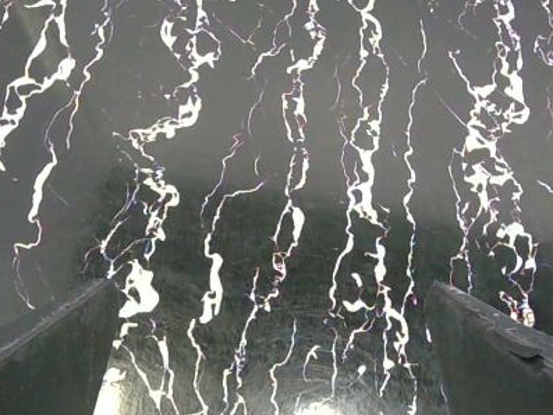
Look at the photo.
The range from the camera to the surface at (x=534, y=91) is 49.0 centimeters.
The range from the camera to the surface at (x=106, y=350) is 14.3 centimeters.
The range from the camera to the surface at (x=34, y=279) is 39.2 centimeters.
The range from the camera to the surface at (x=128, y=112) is 43.9 centimeters.
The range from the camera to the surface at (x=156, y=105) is 44.3 centimeters.
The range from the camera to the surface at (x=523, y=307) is 42.9 centimeters.
